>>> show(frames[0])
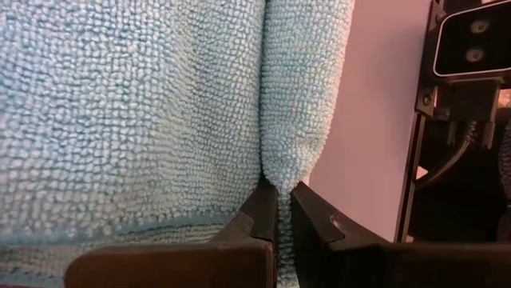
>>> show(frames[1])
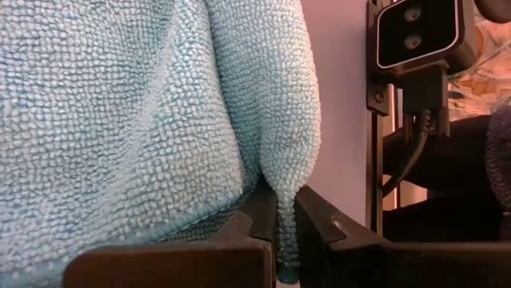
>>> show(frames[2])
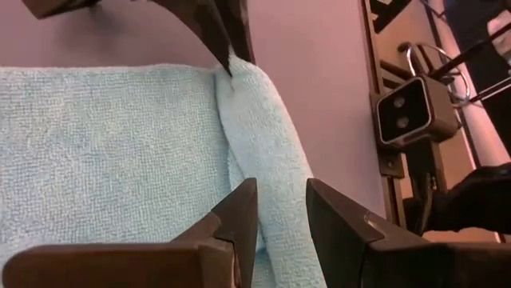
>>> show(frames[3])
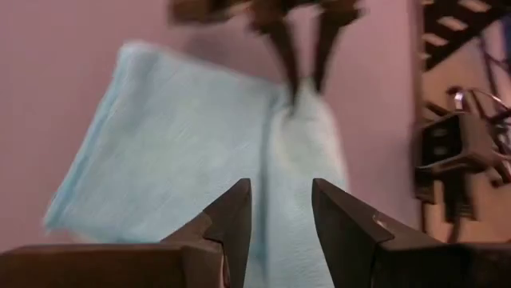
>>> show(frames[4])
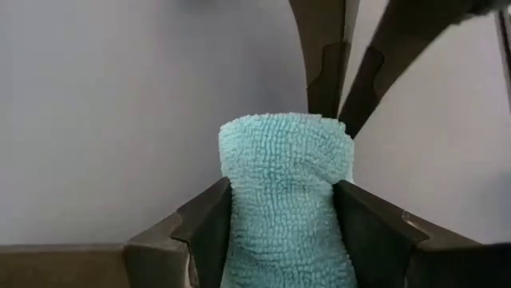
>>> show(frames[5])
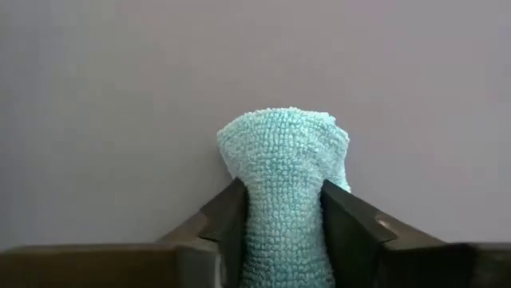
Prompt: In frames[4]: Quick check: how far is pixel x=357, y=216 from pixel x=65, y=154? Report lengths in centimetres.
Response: Roughly 10.4 cm in a straight line.

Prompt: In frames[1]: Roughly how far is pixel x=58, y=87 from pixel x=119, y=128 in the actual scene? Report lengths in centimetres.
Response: Approximately 2.1 cm.

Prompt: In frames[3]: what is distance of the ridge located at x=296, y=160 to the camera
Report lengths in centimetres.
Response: Its depth is about 20.7 cm.

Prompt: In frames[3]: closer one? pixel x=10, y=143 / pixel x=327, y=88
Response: That would be pixel x=10, y=143.

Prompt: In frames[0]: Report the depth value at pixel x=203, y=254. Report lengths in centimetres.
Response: It's roughly 3.5 cm from the lens.

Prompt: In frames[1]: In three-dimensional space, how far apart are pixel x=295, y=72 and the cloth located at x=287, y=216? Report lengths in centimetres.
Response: About 5.0 cm apart.

